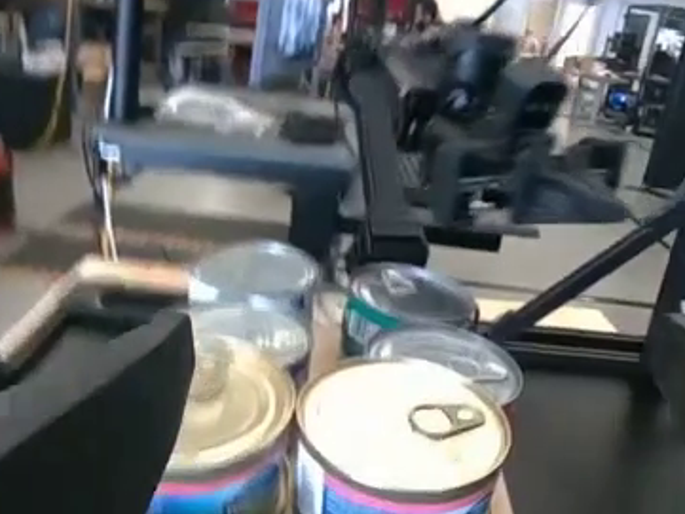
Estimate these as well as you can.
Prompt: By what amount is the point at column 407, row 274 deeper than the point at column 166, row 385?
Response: around 13.9 in

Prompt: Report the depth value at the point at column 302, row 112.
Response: around 47.6 in

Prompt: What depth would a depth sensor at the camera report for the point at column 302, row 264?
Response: around 17.0 in

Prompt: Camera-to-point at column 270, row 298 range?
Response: around 14.9 in

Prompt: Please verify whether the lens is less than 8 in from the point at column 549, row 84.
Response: no

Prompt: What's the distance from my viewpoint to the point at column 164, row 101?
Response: around 47.0 in

